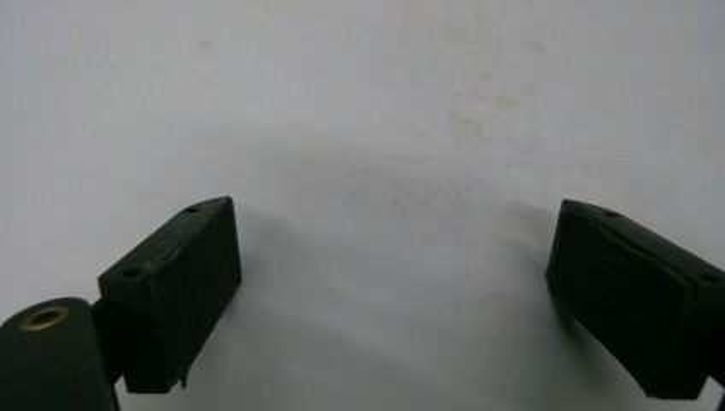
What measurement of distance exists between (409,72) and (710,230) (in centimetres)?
12.3

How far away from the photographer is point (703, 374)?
67mm

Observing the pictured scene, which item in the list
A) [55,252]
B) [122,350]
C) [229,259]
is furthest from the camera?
[55,252]

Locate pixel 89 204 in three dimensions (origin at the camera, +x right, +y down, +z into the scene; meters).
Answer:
(-0.099, 0.000, 0.134)

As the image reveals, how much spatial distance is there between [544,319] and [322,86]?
11.8 centimetres

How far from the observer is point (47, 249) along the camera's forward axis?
0.129 m

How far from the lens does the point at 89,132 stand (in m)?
0.144

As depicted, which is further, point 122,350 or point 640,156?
point 640,156

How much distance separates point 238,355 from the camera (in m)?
0.119

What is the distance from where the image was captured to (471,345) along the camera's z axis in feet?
0.392

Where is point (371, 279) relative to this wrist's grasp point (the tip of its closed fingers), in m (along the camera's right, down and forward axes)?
(-0.005, 0.019, 0.013)

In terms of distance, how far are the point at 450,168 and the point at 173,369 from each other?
0.107m

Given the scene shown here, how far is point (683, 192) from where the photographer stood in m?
0.135

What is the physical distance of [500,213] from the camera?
5.22 inches

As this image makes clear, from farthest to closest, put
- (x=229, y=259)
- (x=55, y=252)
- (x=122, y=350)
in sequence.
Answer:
(x=55, y=252) > (x=229, y=259) > (x=122, y=350)

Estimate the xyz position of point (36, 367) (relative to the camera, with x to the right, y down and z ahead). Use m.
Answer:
(-0.045, 0.022, 0.051)

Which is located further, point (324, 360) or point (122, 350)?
point (324, 360)

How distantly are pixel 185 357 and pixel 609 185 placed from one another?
0.146 m

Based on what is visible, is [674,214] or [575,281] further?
[674,214]

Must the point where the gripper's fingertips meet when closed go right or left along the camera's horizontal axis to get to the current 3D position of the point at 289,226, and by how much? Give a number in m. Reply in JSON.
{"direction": "left", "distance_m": 0.034}

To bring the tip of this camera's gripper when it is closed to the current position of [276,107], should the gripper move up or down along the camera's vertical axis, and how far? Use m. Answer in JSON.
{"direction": "up", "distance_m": 0.045}

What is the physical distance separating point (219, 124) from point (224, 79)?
0.069 ft

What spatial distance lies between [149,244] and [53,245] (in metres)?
0.088

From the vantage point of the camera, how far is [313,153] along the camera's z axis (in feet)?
0.461

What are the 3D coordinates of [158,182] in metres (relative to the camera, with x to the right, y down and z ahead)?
(-0.075, -0.008, 0.137)

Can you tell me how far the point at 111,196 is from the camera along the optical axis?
0.444ft

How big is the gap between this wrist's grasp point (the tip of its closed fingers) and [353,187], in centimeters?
3.0
